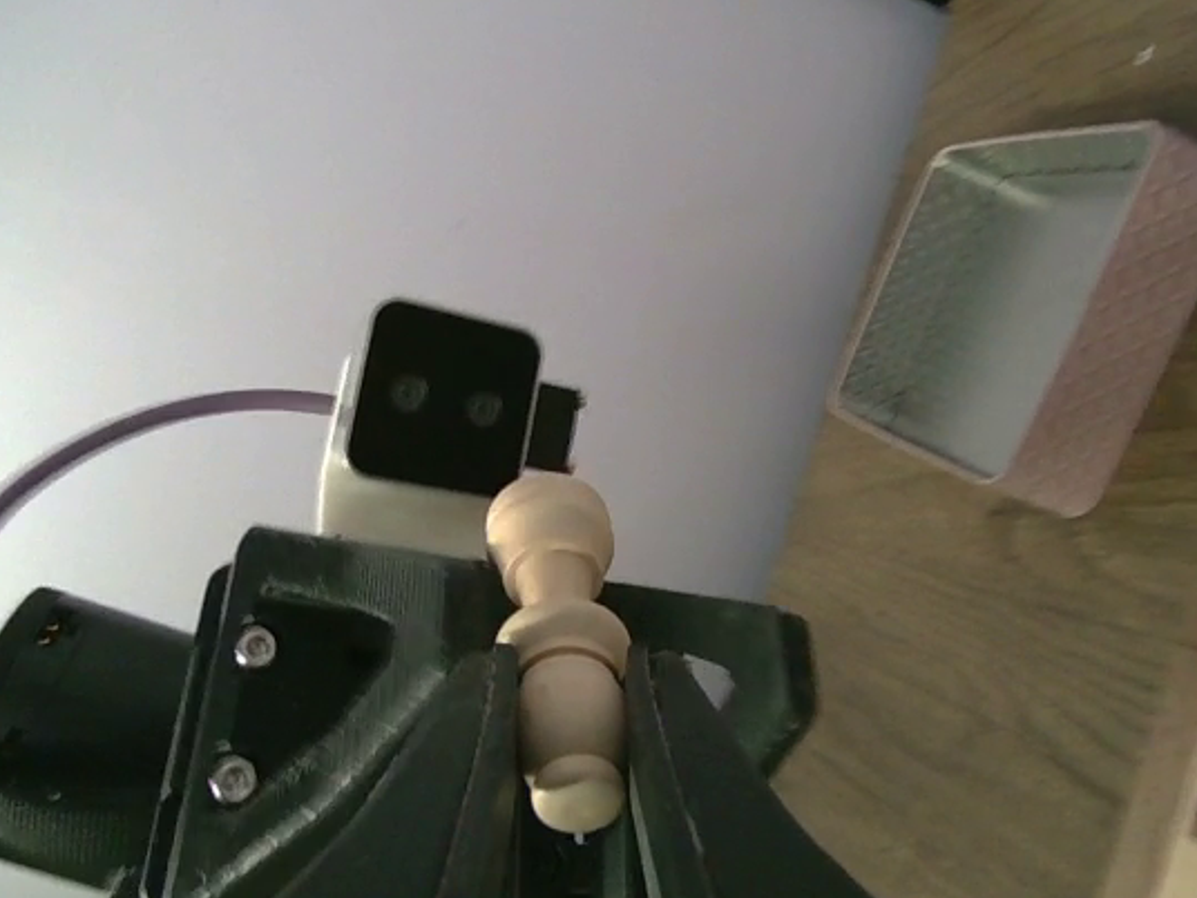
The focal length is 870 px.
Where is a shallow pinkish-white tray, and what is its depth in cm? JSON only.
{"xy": [1166, 282], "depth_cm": 37.3}
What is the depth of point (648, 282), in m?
0.697
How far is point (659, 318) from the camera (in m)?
0.699
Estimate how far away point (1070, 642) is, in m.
0.379
